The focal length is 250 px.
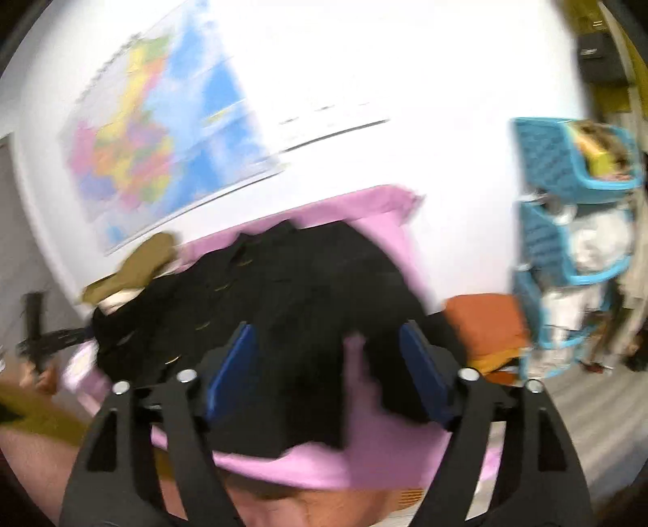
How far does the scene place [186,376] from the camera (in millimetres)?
69

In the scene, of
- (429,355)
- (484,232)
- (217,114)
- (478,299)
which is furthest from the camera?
(478,299)

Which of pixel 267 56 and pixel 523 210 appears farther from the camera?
pixel 523 210

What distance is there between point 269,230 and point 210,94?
15.03 inches

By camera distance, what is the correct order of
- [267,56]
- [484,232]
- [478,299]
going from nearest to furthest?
[267,56]
[484,232]
[478,299]

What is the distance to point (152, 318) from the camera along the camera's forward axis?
43.8 cm

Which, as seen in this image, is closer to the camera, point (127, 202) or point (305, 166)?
point (305, 166)

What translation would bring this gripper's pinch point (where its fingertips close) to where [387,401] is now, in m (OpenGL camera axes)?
(0.051, -0.081, -0.056)

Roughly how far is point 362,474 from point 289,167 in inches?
22.94

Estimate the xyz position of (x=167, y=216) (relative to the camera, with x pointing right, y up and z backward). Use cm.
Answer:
(-49.7, 14.5, -66.3)

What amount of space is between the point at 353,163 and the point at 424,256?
1.037ft

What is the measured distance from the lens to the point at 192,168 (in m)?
0.574

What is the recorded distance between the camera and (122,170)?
1.889 feet

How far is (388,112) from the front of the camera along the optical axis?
0.461 meters

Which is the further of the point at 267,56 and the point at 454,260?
the point at 454,260

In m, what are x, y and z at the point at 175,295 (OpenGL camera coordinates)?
(-0.329, -0.072, -0.476)

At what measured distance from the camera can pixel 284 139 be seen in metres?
0.522

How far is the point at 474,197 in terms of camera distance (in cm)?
53.7

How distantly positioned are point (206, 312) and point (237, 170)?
364 millimetres

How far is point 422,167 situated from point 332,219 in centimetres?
25.1

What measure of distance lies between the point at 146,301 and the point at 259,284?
31.8 centimetres

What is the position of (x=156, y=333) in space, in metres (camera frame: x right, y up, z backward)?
(-0.338, -0.141, -0.403)

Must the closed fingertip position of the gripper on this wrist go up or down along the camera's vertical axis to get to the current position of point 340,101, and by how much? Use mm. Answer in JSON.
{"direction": "up", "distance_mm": 384}

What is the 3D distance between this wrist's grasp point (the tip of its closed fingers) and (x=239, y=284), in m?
0.334

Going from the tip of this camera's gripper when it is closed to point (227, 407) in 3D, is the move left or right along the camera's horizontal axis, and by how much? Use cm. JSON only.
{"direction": "left", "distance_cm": 3.6}

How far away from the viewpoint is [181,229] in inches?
27.08

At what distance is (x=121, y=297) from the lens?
1.650 feet
